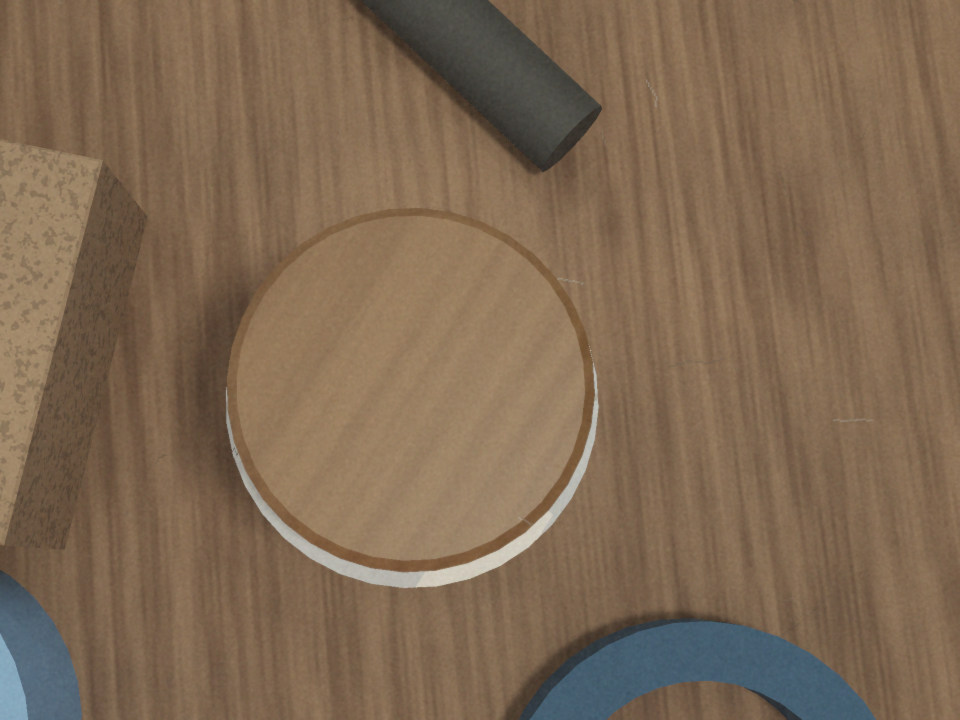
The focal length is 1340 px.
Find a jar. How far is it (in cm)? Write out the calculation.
Pixel: (411, 398)
Edges: (412, 208), (412, 586)
Span in the image = 586 - 208 = 378 px
Actual span ~ 7.0 cm
Distance from the camera = focal length * actual span / span in the image = 1340 * 7.0 / 378 = 24.8 cm
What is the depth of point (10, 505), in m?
0.318
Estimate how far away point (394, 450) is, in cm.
23.4
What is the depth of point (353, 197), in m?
0.389
